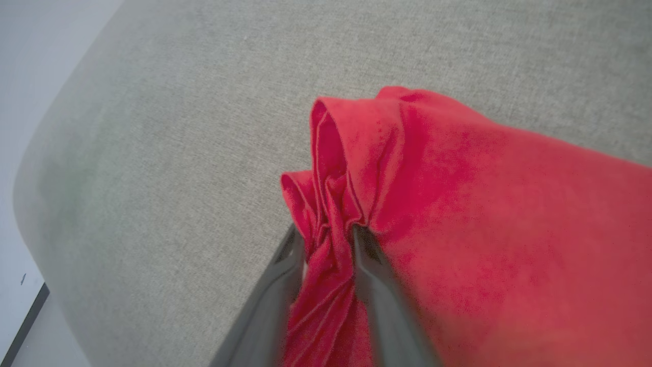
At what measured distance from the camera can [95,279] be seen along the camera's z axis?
183 mm

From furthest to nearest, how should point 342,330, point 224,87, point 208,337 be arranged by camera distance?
point 224,87
point 208,337
point 342,330

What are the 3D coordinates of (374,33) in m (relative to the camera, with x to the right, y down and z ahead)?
(0.029, -0.087, 0.149)

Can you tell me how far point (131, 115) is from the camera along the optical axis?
216mm

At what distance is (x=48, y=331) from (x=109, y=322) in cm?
9.0

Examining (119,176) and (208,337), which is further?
(119,176)

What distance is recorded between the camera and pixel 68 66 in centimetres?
36.5

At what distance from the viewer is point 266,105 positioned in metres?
0.159

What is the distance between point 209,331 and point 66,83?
16.32 inches

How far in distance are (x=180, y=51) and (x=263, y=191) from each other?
174 millimetres

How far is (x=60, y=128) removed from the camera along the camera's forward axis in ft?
0.911

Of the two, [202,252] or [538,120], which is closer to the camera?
[538,120]

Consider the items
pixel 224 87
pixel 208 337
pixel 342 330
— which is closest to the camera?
pixel 342 330

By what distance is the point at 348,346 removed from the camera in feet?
0.305

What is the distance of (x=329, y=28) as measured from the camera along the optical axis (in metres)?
0.163

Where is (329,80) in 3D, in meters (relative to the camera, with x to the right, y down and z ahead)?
(0.002, -0.059, 0.148)

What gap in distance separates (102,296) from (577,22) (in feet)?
1.072

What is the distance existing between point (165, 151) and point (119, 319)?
0.117 m

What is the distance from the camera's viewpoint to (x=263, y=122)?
0.508ft

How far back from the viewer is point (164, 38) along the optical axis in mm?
244

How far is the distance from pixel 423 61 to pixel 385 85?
0.075 ft

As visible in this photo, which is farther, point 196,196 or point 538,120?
point 196,196

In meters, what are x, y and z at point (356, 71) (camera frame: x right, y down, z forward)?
(0.017, -0.062, 0.143)
